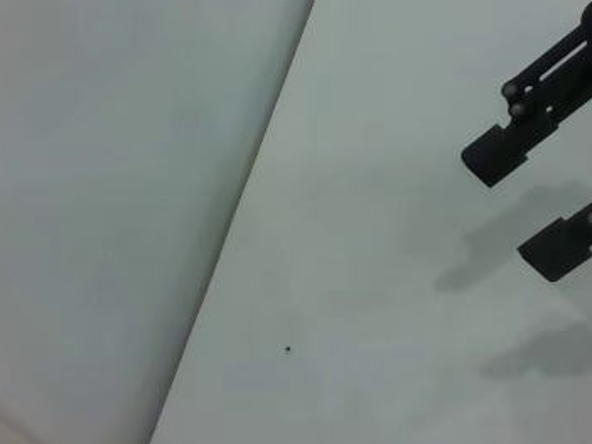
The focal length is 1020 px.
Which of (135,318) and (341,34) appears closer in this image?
(135,318)

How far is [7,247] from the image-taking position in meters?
0.412

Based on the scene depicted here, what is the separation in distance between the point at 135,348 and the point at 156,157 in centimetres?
9.5

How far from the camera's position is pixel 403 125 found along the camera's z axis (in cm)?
54.8

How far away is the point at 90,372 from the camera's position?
457 millimetres

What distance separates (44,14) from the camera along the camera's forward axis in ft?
1.433

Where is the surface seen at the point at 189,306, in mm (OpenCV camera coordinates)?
(-55, 44, 528)

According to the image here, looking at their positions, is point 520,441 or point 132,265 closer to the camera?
point 520,441

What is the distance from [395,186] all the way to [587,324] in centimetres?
12.9

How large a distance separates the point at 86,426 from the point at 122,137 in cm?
13.5

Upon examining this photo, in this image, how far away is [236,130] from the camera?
1.895ft

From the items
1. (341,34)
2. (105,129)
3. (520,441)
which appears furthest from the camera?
(341,34)

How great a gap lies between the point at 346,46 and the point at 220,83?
89mm

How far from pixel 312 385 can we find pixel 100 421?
0.097m

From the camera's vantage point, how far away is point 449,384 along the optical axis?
0.439m

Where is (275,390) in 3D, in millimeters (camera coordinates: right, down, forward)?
(-9, 77, 470)

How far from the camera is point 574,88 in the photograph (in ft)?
1.261

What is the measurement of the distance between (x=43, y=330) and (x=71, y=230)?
4.7cm

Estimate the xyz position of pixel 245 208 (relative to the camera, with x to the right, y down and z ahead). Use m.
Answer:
(-0.027, -0.007, 0.552)

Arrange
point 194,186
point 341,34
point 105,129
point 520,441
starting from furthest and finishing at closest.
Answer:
point 341,34
point 194,186
point 105,129
point 520,441

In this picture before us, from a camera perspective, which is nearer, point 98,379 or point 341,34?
point 98,379

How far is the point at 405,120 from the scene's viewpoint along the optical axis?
0.550 metres

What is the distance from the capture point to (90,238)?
46.0 centimetres
